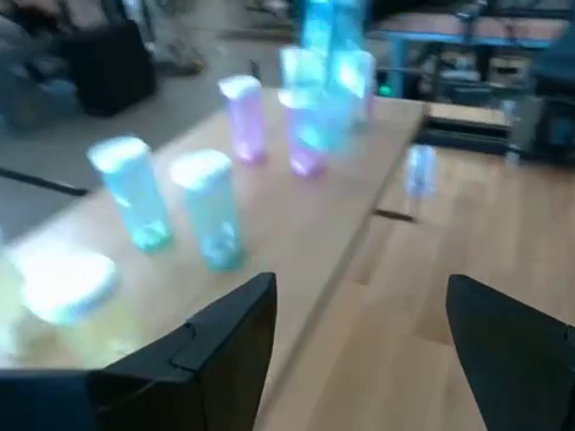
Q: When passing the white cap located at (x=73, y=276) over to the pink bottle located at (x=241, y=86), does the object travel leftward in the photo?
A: no
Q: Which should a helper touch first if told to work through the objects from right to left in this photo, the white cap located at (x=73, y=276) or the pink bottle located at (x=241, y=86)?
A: the pink bottle
